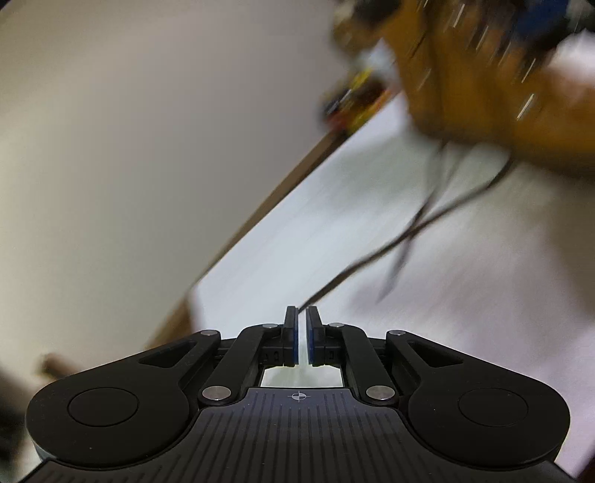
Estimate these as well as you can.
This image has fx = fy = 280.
Question: Depth estimate for point 183,220, please. Answer in cm.
Answer: about 161 centimetres

Question: Depth estimate for point 285,219, please. Answer in cm.
Answer: about 38 centimetres

Question: Depth estimate for point 92,114, please. Answer in cm.
Answer: about 108 centimetres

Question: Depth estimate for point 173,120, please. Answer in cm.
Answer: about 136 centimetres

Question: Depth estimate for point 221,171, please. Answer in cm.
Answer: about 163 centimetres

Question: Depth estimate for point 524,362, please. Answer in cm.
Answer: about 14 centimetres

Question: Less than 81 centimetres from the camera: is that where point 278,162 is? Reply YES or NO.
Answer: NO

